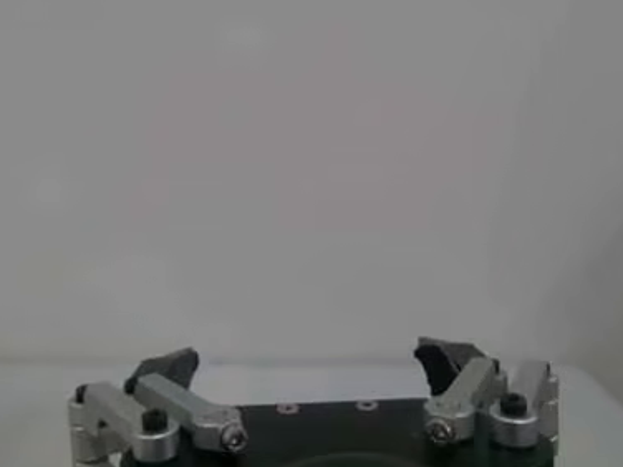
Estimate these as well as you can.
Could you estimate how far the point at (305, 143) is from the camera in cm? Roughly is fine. Approximately 53 cm.
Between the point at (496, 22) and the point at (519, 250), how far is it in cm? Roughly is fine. Approximately 22 cm.
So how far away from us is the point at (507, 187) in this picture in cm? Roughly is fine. Approximately 54 cm.
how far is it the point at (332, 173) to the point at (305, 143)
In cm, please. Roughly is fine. Approximately 4 cm.
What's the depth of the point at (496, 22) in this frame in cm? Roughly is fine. Approximately 51 cm.
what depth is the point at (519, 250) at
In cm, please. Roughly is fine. Approximately 56 cm.
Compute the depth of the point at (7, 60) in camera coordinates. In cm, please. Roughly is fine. Approximately 51 cm.
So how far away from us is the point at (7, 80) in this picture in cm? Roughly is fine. Approximately 51 cm.
